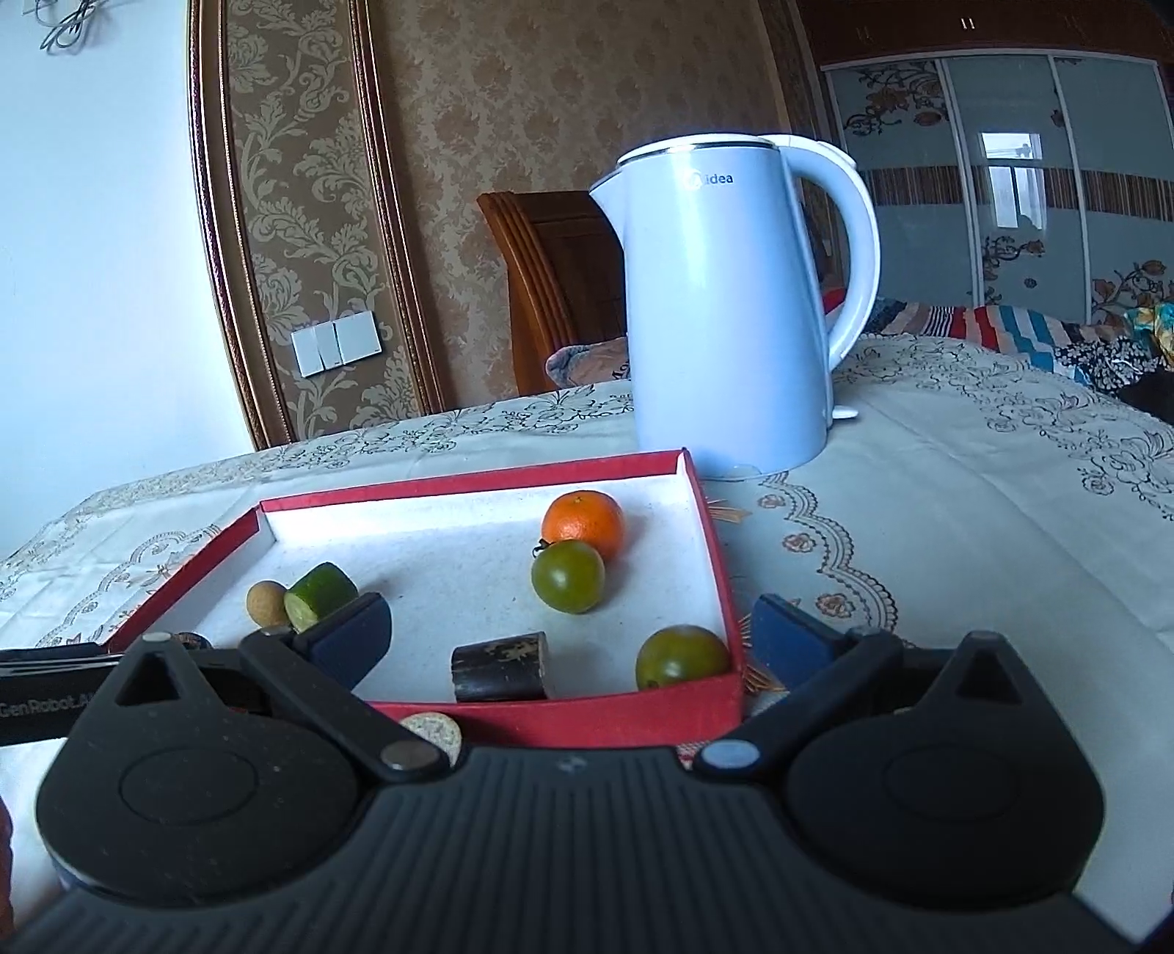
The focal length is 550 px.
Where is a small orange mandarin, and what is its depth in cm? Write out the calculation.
Location: (584, 523)
Edges: (547, 509), (625, 532)
Apparent size = √((625 - 547)² + (532 - 509)²) = 81 px
Real size ≈ 4.2 cm
Depth = focal length × real size / apparent size = 550 × 4.2 / 81 = 28.5 cm
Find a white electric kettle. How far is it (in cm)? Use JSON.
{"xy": [723, 309], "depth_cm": 33.6}
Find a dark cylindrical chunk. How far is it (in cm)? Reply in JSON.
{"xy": [503, 666], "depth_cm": 18.0}
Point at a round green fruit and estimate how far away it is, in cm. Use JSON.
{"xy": [569, 577], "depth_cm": 23.9}
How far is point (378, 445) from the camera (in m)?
0.584
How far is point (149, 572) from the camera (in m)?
0.370
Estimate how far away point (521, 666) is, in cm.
17.9
